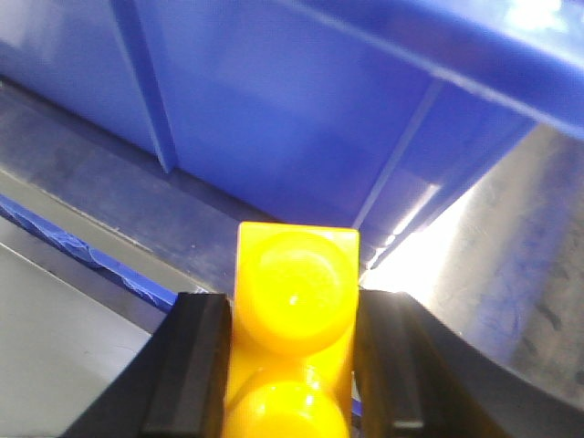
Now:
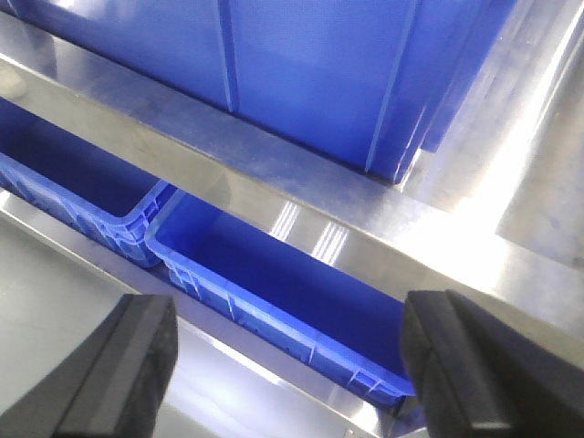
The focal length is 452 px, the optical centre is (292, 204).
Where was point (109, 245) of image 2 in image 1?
[54, 244]
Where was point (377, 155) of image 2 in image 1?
hidden
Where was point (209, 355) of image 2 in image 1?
hidden
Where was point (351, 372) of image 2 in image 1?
hidden
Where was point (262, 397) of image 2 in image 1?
hidden
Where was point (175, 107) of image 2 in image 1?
[92, 168]
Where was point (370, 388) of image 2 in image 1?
hidden
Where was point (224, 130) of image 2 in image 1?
[155, 203]
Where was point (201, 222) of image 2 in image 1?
hidden
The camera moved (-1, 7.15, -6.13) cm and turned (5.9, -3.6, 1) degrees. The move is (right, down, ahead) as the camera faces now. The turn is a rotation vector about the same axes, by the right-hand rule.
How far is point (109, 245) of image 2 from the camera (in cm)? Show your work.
Same point in image 1: (54, 244)
Lens distortion: small
Corrected for the turn = (54, 244) rotated by (-5.9, 3.6, -1) degrees = (87, 293)
Shift in y = 293 - 245 = 48 px
Pixels from centre = 293 - 204 = 89 px
Depth = (focal length * move down - pixels from centre * move ahead) / shift = (452 * 7.15 - 89 * (-6.13)) / 48 = (3231.8 - (-545.57)) / 48 = 3777.37 / 48 = 78.7 cm
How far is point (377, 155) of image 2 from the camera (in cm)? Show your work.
Same point in image 1: hidden, so can't triangulate
Estimated depth ~ 26.6 cm
